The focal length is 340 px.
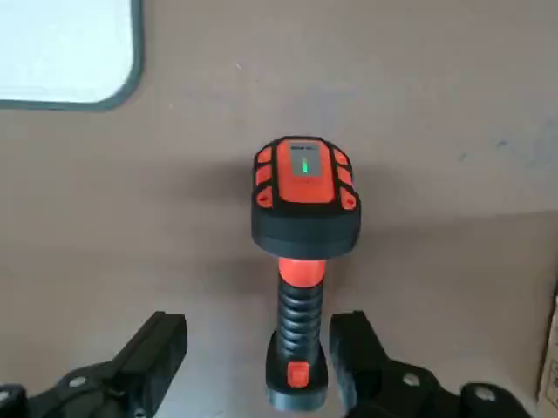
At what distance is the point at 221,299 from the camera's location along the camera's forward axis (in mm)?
304

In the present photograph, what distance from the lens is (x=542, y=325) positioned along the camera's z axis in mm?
308

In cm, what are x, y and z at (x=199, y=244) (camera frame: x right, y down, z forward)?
(-7.1, 2.7, 29.2)

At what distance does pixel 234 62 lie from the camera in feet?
0.855

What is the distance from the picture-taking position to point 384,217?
0.938 ft

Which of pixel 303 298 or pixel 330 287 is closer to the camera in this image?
pixel 303 298

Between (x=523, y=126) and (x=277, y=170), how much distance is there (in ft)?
0.687

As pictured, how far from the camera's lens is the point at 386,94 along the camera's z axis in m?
0.265

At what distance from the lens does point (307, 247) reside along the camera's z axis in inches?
7.50

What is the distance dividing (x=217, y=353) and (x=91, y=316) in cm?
12.1

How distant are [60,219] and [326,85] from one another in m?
0.251

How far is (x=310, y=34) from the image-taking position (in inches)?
10.08

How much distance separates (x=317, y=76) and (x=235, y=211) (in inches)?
5.00

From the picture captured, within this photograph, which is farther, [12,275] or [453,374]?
[453,374]

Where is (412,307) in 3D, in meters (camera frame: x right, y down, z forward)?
(0.119, 0.086, 0.304)

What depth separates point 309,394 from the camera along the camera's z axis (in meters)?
0.237

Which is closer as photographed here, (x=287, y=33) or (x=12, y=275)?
(x=287, y=33)

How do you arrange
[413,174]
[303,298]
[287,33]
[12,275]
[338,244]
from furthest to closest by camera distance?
[12,275] > [413,174] > [287,33] > [303,298] > [338,244]

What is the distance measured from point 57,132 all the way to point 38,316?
0.170 metres

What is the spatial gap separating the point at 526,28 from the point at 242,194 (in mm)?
254

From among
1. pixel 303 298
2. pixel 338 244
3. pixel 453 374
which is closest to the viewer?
pixel 338 244

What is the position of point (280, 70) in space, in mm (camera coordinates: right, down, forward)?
(-1, -111, 262)

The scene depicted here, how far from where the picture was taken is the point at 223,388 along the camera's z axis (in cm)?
32.5
